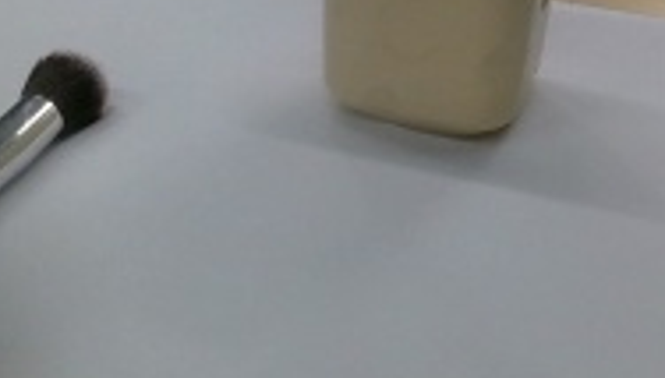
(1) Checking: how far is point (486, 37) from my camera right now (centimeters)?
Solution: about 28.1 centimeters
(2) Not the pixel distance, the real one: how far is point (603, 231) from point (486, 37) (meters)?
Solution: about 0.079 meters
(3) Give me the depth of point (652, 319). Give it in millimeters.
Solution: about 231 millimeters
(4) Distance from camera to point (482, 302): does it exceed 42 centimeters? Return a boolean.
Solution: false
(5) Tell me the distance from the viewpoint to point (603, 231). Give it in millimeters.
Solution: about 265 millimeters
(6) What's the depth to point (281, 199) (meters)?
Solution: about 0.277 meters
